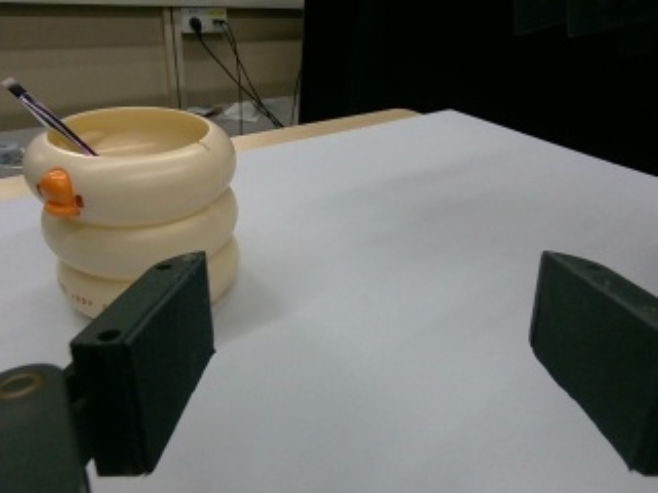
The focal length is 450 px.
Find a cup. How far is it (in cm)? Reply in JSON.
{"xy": [132, 206], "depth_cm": 20.9}
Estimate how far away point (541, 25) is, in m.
0.274
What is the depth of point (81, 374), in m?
0.063
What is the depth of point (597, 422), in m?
0.082
